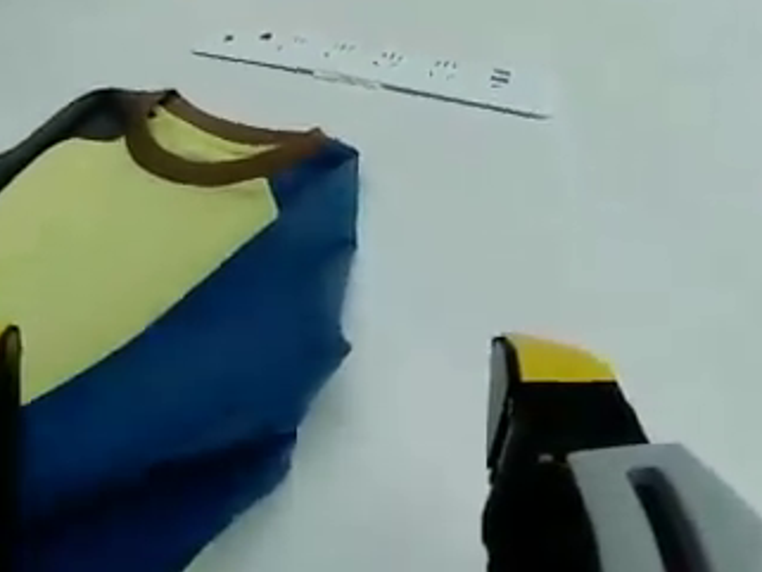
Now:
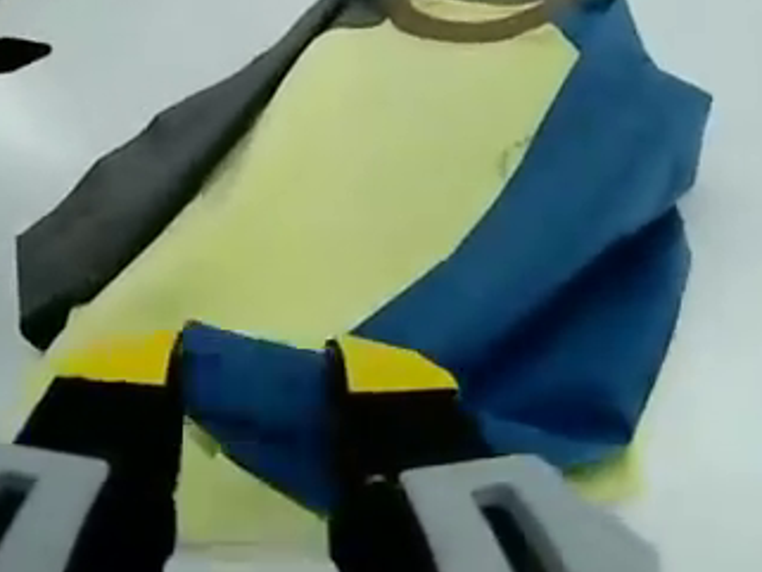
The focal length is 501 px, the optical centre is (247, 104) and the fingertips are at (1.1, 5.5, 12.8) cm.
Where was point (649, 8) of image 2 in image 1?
[391, 165]
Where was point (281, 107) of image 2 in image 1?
out of view
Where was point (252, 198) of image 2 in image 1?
out of view
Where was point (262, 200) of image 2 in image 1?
out of view
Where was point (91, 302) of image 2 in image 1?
out of view
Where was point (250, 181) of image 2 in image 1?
out of view
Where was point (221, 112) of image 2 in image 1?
out of view
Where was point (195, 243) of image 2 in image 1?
out of view
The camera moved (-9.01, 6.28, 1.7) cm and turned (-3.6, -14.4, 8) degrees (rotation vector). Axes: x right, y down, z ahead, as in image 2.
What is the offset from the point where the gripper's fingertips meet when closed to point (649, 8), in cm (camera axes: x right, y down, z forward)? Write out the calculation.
Same point in image 1: (391, 165)
Lens distortion: too large to triangulate
Estimated depth ≈ 22.1 cm
Right of the camera ≈ 23.6 cm
Down from the camera ≈ -5.7 cm
Offset = (right, down, depth) - fingertips = (23.6, -5.7, 22.1) - (1.1, 5.5, 12.8) = (22.5, -11.2, 9.3) cm
Would the fingertips close on that exact spot? no
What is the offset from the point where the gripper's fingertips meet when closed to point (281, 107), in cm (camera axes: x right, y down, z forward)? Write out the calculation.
Same point in image 1: out of view, so can't triangulate
Estimated depth ≈ 27.5 cm
Right of the camera = (x - centre x) × depth / focal length = (281 - 247) × 27.5 / 501 = 1.9 cm
Down from the camera = (y - centre y) × depth / focal length = (107 - 104) × 27.5 / 501 = 0.2 cm
Offset = (right, down, depth) - fingertips = (1.9, 0.2, 27.5) - (1.1, 5.5, 12.8) = (0.8, -5.3, 14.7) cm
Would the fingertips close on that exact spot? no
